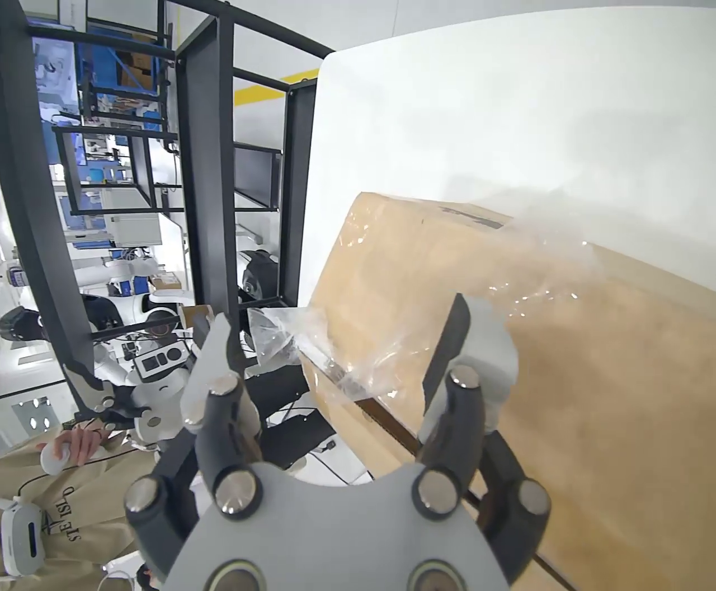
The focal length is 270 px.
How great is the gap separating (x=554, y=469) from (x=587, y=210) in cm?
21.7

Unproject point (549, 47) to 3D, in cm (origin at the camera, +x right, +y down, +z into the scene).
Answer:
(18.3, -22.9, 20.6)

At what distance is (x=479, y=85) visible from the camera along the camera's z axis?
0.259 m

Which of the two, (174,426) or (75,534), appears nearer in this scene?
(174,426)

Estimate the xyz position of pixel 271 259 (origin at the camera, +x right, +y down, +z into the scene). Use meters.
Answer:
(-0.439, -0.261, 1.641)

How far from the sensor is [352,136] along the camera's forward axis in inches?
16.23

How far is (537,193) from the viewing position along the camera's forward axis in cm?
24.4

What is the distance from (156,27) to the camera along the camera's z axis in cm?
253.7

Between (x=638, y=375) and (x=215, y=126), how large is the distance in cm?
73.7

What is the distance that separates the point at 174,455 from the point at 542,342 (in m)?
0.153

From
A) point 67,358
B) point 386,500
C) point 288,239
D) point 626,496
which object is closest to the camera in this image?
point 386,500

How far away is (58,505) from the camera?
61.3 centimetres

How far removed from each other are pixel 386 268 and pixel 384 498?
0.145 m

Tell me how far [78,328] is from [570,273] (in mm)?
910

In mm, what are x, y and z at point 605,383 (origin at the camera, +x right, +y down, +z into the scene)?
(111, 32, 108)

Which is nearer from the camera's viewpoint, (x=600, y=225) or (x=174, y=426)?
(x=600, y=225)

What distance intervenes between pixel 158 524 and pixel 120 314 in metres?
1.768

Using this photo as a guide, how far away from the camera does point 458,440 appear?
0.068 m

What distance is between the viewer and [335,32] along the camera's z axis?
3.742ft

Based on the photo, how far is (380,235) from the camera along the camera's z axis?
190 mm

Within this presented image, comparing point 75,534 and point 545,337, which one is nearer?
point 545,337

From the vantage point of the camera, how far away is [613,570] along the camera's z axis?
0.344ft

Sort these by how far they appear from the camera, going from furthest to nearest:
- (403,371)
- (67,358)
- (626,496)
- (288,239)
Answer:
(288,239)
(67,358)
(403,371)
(626,496)
